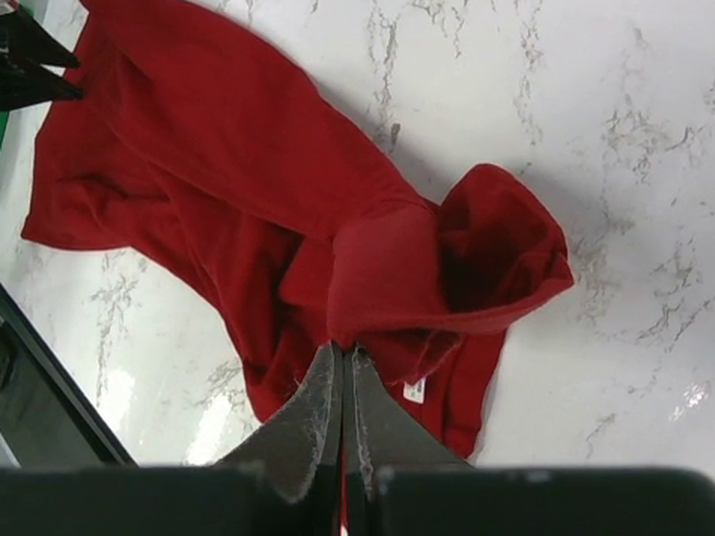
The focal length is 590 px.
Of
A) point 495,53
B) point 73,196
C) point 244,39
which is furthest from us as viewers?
point 73,196

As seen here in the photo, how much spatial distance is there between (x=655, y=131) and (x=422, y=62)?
149mm

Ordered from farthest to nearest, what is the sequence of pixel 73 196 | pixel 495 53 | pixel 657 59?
pixel 73 196 > pixel 495 53 > pixel 657 59

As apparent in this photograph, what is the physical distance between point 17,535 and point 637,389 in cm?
32.2

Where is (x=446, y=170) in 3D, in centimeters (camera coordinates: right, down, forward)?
(5.5, -6.0, 36.9)

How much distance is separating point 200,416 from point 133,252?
17.1 cm

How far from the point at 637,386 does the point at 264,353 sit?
0.24 meters

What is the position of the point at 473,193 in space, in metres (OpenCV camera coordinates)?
(0.067, -0.043, 0.340)

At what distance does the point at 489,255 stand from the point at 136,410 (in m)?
0.39

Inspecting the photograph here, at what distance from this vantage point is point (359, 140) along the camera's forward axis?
0.39 m

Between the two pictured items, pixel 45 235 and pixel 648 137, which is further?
pixel 45 235

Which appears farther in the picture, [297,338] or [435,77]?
[297,338]

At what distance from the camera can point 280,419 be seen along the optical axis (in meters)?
0.10

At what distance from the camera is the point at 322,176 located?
0.40m

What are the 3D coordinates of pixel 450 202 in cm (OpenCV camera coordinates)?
(5.5, -3.9, 34.9)

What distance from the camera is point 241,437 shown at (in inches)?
18.54

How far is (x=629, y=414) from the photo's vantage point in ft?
1.01

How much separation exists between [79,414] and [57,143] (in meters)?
0.29

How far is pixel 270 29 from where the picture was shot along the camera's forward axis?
455 millimetres

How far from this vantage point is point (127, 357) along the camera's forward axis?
0.56 m

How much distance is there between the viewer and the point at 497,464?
348 millimetres

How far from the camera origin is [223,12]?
486 mm

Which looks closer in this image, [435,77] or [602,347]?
[602,347]
